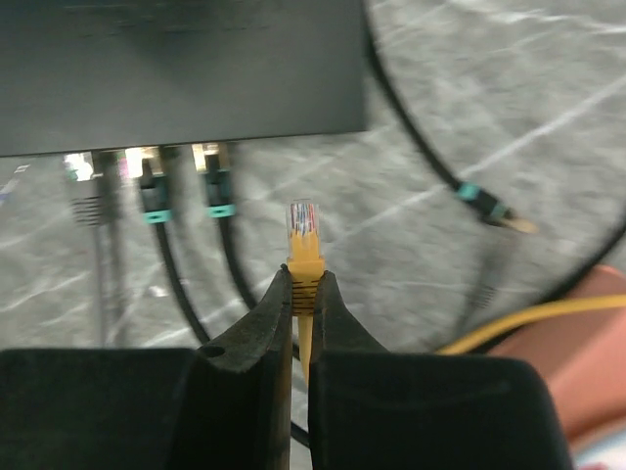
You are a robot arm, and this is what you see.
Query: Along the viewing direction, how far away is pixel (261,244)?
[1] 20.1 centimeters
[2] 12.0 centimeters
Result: 1
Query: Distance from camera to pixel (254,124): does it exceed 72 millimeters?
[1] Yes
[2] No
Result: 1
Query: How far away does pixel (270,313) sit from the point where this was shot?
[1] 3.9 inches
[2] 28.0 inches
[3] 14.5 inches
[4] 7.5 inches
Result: 1
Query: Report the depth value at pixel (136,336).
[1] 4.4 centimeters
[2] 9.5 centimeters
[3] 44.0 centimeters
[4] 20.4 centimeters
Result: 4
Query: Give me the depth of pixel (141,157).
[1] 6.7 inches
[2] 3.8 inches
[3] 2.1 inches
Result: 1
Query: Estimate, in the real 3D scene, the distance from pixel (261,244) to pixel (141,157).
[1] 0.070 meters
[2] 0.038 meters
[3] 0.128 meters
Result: 1
